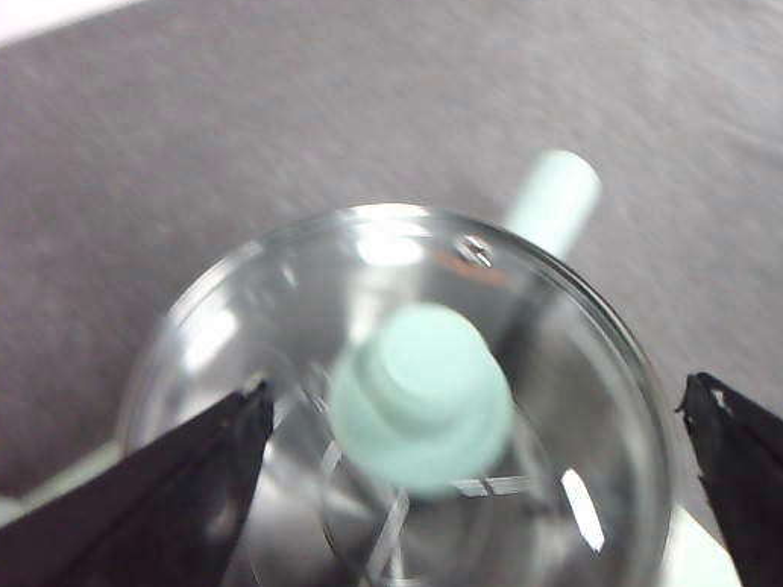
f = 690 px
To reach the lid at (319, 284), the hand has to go left.
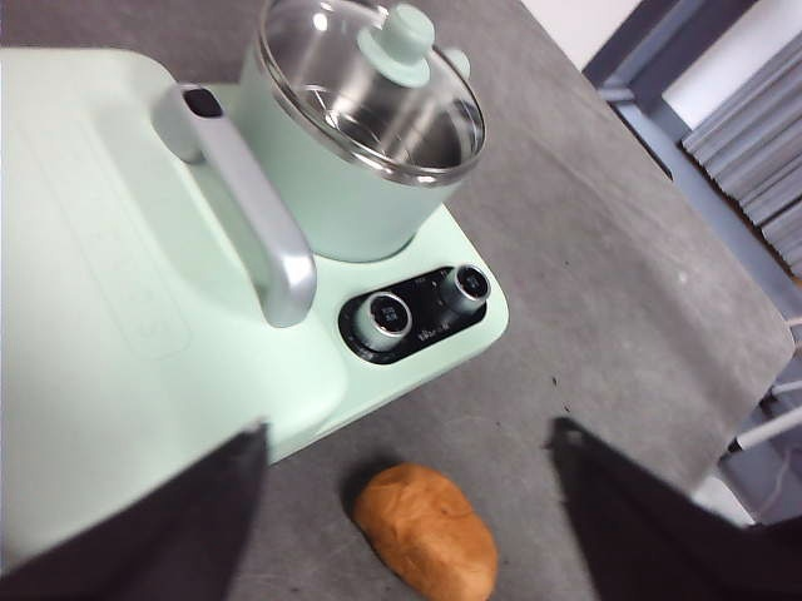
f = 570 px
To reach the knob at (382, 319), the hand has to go left.
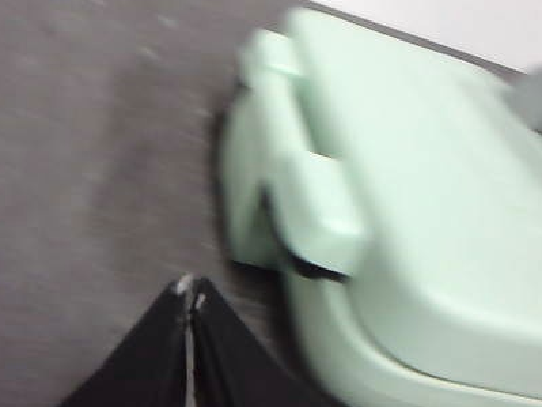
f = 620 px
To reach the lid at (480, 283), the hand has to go right.
